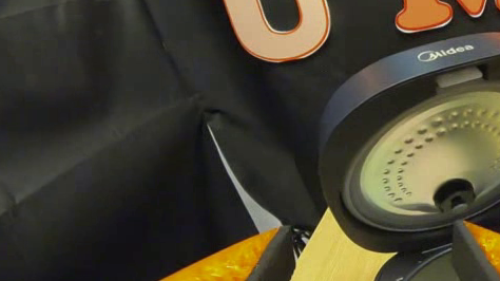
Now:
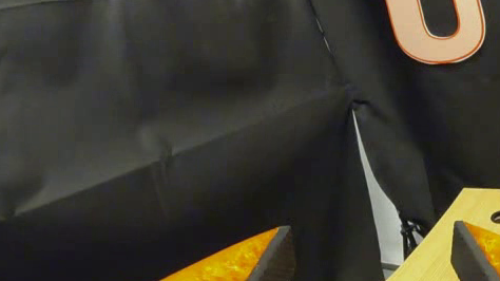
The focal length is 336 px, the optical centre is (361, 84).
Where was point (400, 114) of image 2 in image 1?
[256, 119]
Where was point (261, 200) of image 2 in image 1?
[123, 236]
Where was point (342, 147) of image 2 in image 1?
[200, 162]
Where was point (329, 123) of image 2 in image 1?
[181, 138]
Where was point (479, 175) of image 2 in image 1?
hidden
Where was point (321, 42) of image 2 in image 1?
[161, 50]
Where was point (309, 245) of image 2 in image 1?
hidden
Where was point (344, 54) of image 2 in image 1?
[187, 60]
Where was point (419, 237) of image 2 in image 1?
[312, 242]
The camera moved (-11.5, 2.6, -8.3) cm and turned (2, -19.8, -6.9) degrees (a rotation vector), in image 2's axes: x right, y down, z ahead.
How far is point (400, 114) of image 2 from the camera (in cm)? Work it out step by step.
Match in image 1: (256, 119)
Lens distortion: too large to triangulate
Depth by eye ≈ 116.3 cm
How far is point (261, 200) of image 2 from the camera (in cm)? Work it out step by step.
Match in image 1: (123, 236)
Lens distortion: too large to triangulate
Depth by eye ≈ 78.4 cm
